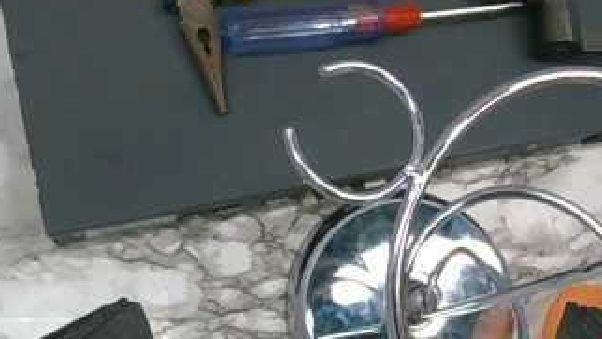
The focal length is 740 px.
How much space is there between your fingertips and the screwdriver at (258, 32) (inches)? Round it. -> 12 in
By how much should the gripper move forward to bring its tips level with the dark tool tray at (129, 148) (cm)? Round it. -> 21 cm
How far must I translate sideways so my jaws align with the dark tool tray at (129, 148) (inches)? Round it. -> Left 5 in
